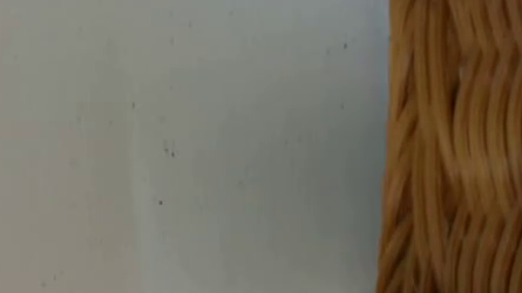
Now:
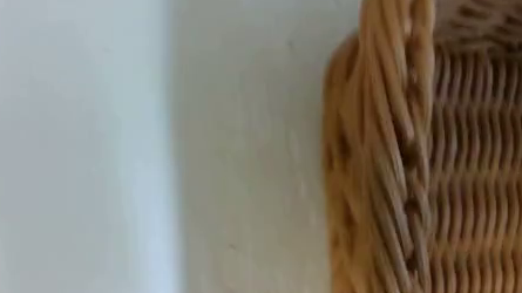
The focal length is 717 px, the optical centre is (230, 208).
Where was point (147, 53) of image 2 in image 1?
out of view
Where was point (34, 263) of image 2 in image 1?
out of view
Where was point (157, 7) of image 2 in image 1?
out of view
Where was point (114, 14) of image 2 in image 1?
out of view
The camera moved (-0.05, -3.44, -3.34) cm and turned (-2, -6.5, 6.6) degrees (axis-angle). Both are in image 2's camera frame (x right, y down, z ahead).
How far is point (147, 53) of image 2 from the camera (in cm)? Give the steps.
Same point in image 1: out of view, so can't triangulate
Estimated depth ≈ 21.5 cm
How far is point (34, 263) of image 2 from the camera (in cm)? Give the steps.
Same point in image 1: out of view, so can't triangulate
Estimated depth ≈ 20.5 cm
